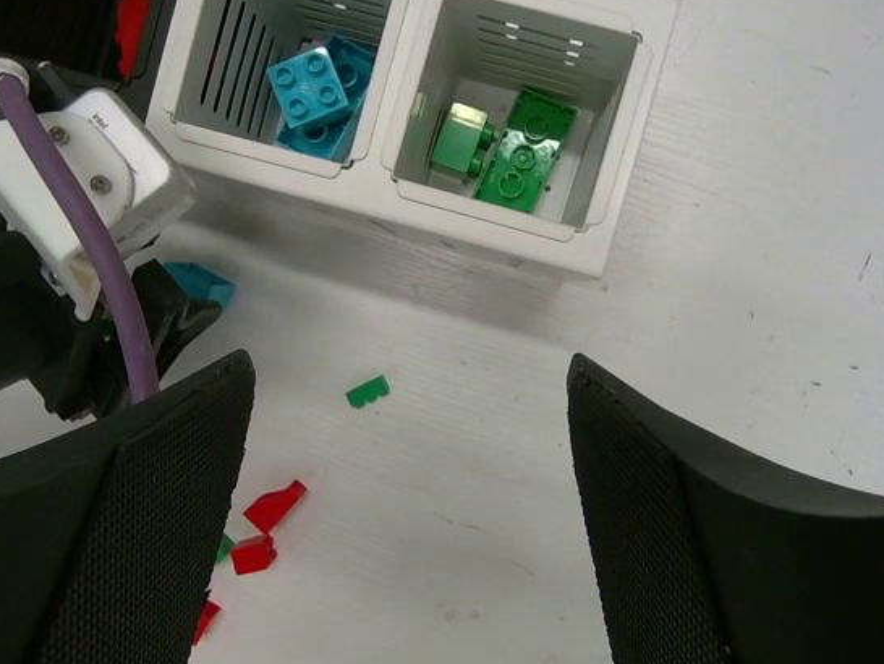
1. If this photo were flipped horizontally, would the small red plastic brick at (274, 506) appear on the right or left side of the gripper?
right
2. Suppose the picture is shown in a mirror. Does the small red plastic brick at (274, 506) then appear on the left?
no
